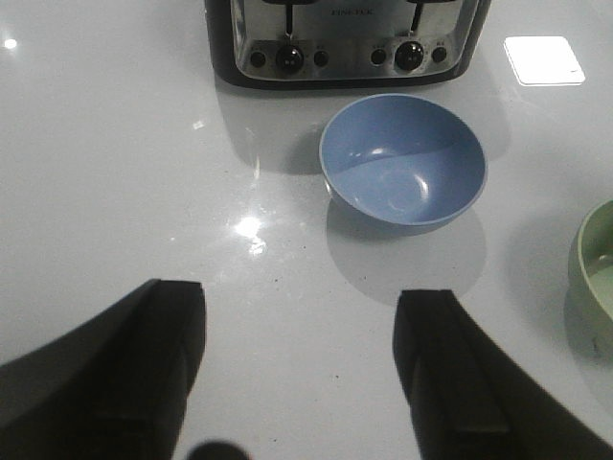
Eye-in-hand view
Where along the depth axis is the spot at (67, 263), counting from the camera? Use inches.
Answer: 15 in or so.
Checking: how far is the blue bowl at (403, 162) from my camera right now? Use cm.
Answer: 44 cm or so.
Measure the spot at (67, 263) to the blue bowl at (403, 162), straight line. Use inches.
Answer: About 12 in, straight-line.
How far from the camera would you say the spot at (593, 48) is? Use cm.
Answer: 55 cm.
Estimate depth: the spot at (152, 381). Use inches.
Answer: Roughly 3 in from the viewpoint.
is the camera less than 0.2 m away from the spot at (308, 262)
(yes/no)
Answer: no
